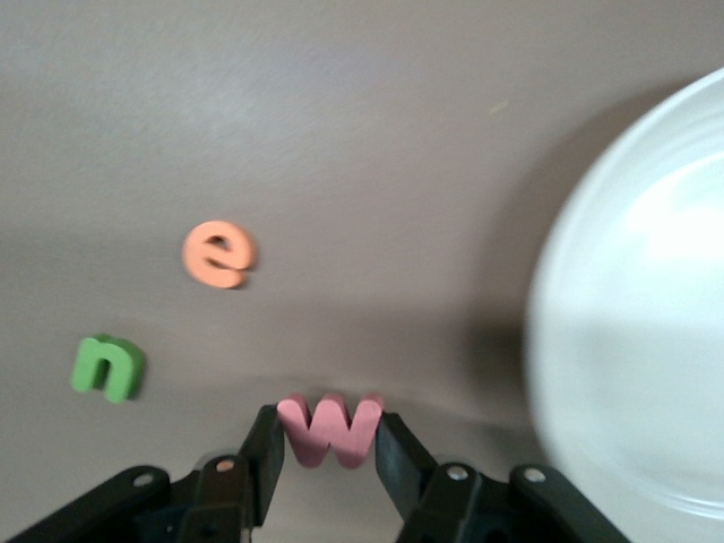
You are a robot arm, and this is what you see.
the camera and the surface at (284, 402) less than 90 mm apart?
Nope.

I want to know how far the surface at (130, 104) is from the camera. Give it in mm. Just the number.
176

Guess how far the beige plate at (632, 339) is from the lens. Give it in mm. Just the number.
170

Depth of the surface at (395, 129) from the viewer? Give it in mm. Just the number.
174

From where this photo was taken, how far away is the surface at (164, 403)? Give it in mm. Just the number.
187

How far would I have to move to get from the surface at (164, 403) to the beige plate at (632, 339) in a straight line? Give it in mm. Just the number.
194

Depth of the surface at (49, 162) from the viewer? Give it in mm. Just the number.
178

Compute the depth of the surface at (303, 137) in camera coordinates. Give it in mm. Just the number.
175

